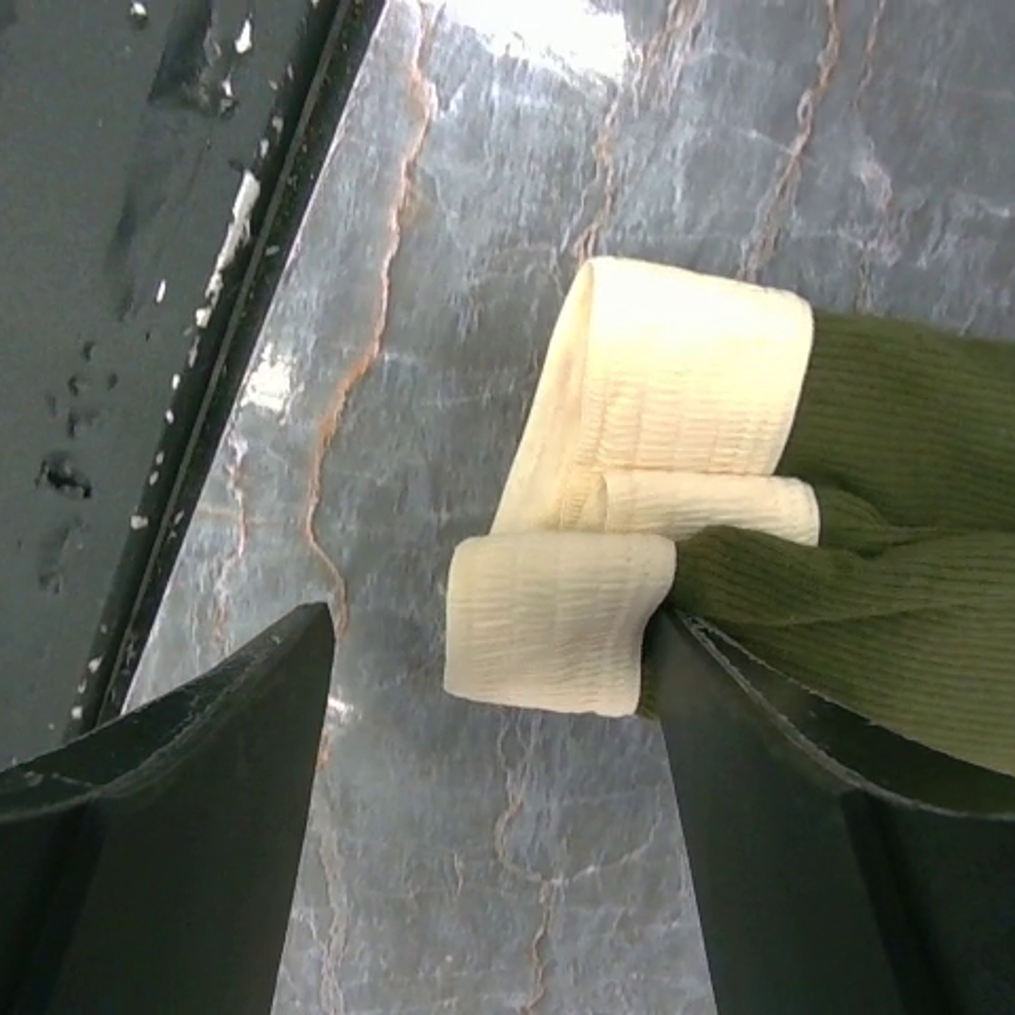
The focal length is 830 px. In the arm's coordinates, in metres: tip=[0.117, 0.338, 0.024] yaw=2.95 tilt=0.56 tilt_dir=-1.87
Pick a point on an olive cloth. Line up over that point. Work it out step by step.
Olive cloth: at (944, 548)
Going straight down, the gripper lands at: (490, 625)
Gap right in the picture ≈ 0.075 m
Gap up in the picture ≈ 0.016 m
Picture right, in the arm's axes = (cos(yaw), sin(yaw)) = (cos(2.95), sin(2.95)) = (-0.982, 0.190)
Picture up, in the arm's axes = (-sin(yaw), cos(yaw)) = (-0.190, -0.982)
Move = gap right × picture right + gap up × picture up = 0.075 × (-0.982, 0.190) + 0.016 × (-0.190, -0.982) = (-0.077, -0.001) m
New position = tip + move = (0.117, 0.338) + (-0.077, -0.001) = (0.040, 0.337) m
Length of the move = √((-0.077)² + (-0.001)²) = 0.077 m
Lined up already (within 0.02 m)? 0.077 ≥ 0.02, so no
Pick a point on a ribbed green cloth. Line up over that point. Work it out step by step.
Ribbed green cloth: at (982, 603)
Going straight down, the gripper lands at: (490, 625)
Gap right in the picture ≈ 0.082 m
Gap up in the picture ≈ 0.007 m
Picture right, in the arm's axes = (cos(yaw), sin(yaw)) = (cos(2.95), sin(2.95)) = (-0.982, 0.190)
Picture up, in the arm's axes = (-sin(yaw), cos(yaw)) = (-0.190, -0.982)
Move = gap right × picture right + gap up × picture up = 0.082 × (-0.982, 0.190) + 0.007 × (-0.190, -0.982) = (-0.082, 0.009) m
New position = tip + move = (0.117, 0.338) + (-0.082, 0.009) = (0.035, 0.347) m
Length of the move = √((-0.082)² + 0.009²) = 0.082 m
Lined up already (within 0.02 m)? 0.082 ≥ 0.02, so no
